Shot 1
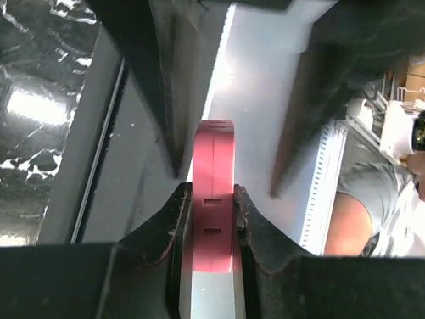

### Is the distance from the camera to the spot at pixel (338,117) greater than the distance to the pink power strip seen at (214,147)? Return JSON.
{"answer": false}

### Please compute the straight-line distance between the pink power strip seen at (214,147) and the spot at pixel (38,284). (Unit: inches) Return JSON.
{"answer_in": 4.0}

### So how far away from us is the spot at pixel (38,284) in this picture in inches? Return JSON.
{"answer_in": 1.3}

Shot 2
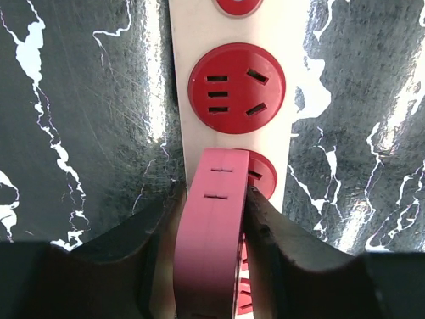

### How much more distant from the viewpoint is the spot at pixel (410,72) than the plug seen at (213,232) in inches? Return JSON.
{"answer_in": 1.9}

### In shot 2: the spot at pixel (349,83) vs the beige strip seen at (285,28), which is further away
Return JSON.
{"answer": "spot at pixel (349,83)"}

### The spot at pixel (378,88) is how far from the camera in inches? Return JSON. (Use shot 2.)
{"answer_in": 6.1}

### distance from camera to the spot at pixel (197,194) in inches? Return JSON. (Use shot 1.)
{"answer_in": 5.2}

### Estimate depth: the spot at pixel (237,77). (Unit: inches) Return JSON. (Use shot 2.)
{"answer_in": 4.7}

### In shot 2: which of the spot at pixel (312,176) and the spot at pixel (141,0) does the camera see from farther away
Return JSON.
{"answer": "spot at pixel (312,176)"}

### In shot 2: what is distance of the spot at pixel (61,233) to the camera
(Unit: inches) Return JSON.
{"answer_in": 8.3}

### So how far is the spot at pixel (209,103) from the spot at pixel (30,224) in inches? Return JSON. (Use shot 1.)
{"answer_in": 10.2}

